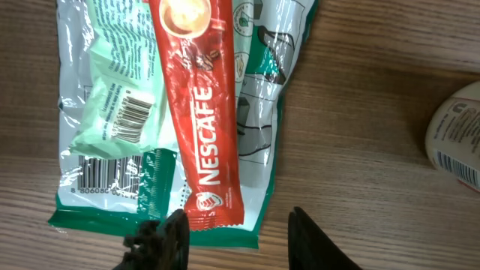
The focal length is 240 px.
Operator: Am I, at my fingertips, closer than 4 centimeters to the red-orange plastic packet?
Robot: No
